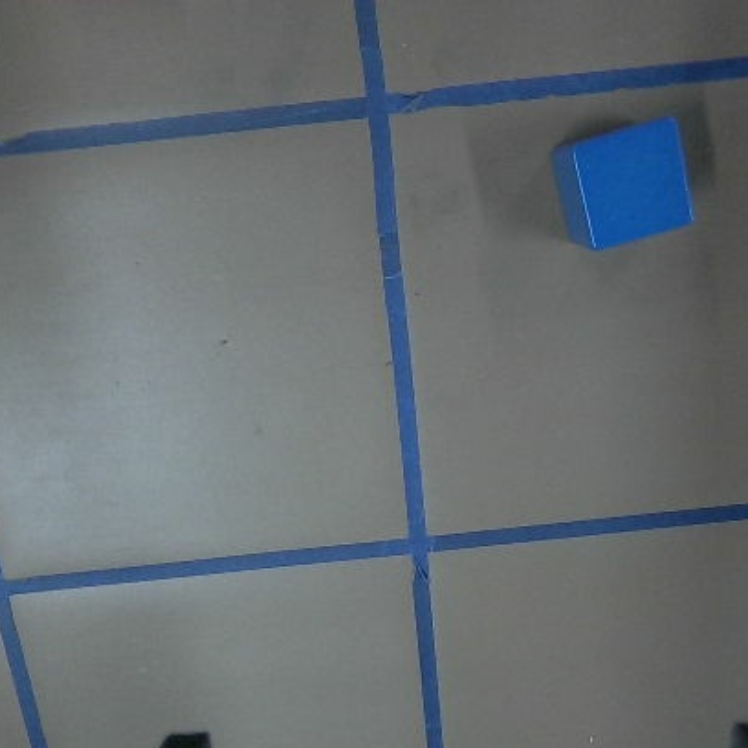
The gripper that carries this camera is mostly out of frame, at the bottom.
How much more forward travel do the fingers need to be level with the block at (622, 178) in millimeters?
249 mm.
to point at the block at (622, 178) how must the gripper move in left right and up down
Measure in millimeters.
88 mm right, 151 mm up.
